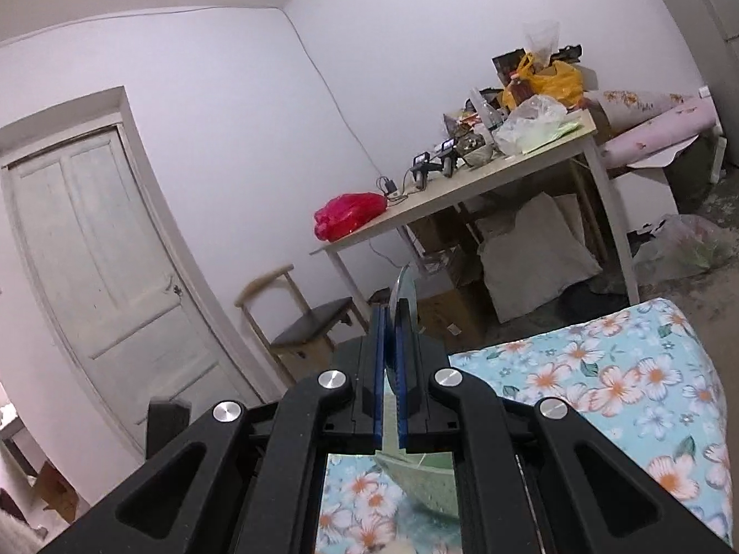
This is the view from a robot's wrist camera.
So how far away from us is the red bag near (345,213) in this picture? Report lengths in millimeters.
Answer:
1337mm
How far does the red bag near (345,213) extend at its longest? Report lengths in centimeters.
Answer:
31cm
